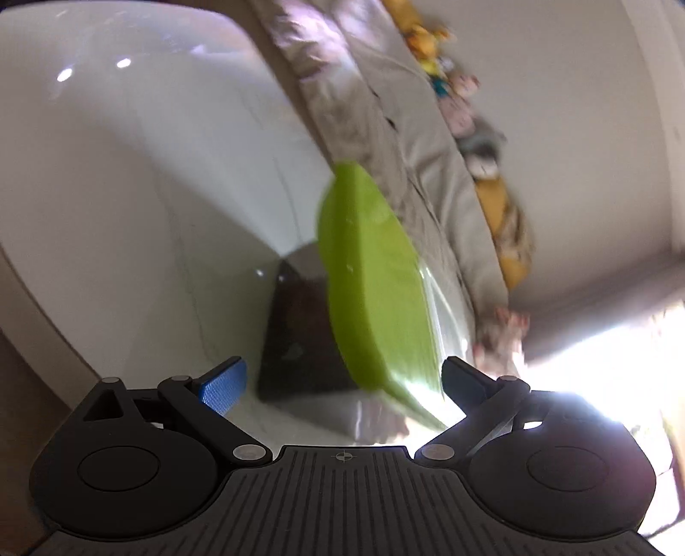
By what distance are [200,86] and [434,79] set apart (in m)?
1.457

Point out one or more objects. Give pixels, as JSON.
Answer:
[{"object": "dark box", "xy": [300, 338]}, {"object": "green box", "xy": [373, 291]}]

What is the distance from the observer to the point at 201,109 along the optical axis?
32.4 cm

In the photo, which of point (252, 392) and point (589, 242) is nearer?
point (252, 392)

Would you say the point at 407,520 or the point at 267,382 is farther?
the point at 267,382

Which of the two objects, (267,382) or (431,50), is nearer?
(267,382)

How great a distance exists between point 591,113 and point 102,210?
2167 millimetres

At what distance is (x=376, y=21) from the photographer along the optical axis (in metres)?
1.130

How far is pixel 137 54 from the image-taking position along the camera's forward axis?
0.234 metres

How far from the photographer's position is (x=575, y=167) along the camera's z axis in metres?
1.459

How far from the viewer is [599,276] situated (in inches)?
69.50

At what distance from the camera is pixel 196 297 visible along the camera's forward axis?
25.6 cm

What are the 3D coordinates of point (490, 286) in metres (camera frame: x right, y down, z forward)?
(0.896, 0.033, 1.776)

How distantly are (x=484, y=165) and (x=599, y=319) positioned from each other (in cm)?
122.0

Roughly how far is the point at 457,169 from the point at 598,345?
4.609ft

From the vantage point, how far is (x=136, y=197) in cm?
22.1

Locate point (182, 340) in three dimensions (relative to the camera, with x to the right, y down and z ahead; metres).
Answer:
(-0.125, 0.047, 0.229)

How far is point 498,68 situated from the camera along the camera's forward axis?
4.226 feet
